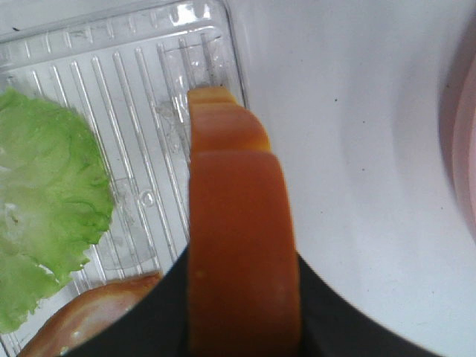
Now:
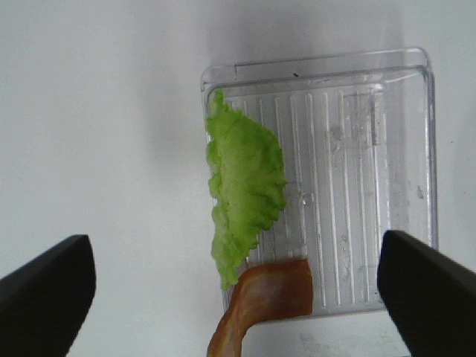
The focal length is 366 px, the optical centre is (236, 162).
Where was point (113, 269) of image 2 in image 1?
out of view
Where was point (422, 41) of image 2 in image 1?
out of view
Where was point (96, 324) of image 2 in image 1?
out of view
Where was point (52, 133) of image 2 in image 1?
out of view
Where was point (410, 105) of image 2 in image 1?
[265, 51]
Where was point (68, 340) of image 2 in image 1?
on the gripper
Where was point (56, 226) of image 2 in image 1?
out of view
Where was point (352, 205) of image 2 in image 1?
hidden
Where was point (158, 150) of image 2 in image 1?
out of view
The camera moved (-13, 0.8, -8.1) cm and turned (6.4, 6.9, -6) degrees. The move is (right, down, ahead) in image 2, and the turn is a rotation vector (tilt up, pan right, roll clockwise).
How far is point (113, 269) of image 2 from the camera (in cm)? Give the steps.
In image 1: out of view, so can't triangulate
Estimated depth ≈ 27.5 cm
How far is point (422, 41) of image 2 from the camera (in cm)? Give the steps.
In image 1: out of view, so can't triangulate
Estimated depth ≈ 26.4 cm
